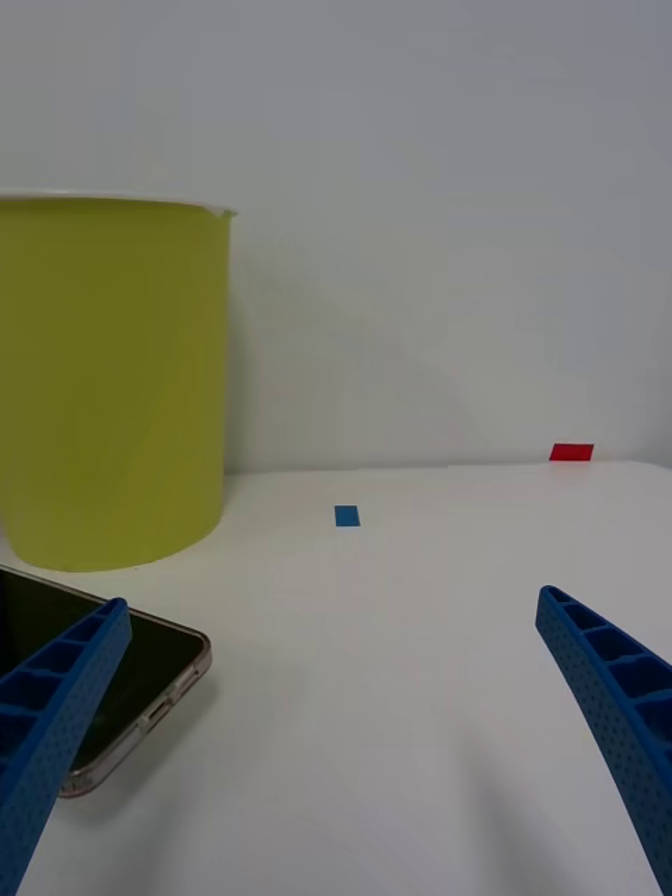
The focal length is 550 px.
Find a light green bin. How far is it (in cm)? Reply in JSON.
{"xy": [112, 377], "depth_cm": 32.4}
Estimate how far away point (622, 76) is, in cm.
45.2
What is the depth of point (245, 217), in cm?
46.2
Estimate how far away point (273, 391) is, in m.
0.52
